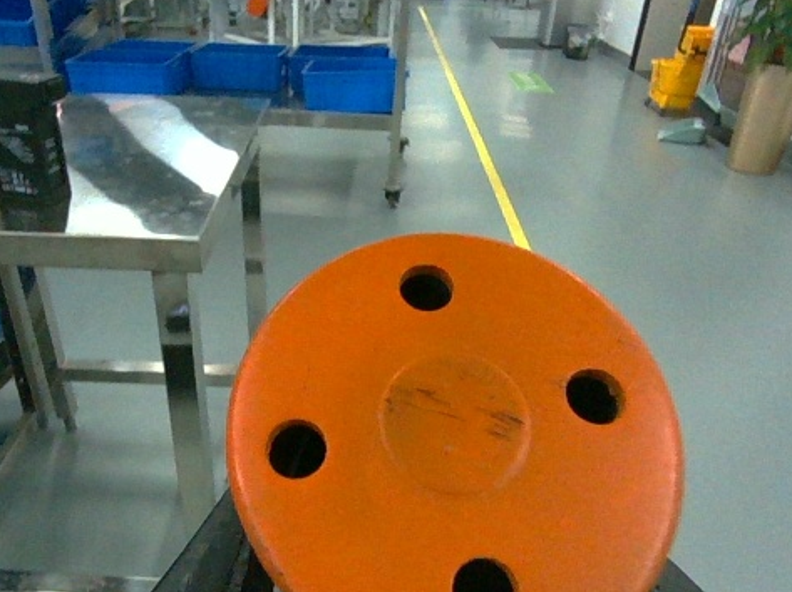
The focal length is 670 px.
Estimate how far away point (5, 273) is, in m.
1.35
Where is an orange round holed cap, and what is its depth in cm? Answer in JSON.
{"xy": [456, 462], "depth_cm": 6.5}
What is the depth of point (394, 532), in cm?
6.5
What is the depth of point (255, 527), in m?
0.07
